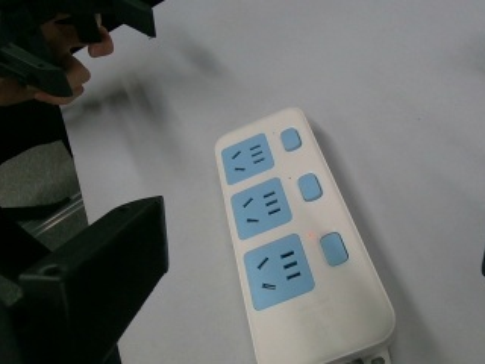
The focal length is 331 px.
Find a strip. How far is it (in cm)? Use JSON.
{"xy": [299, 230], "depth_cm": 18.7}
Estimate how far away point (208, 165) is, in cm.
27.7
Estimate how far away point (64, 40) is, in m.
0.293
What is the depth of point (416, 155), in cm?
22.5
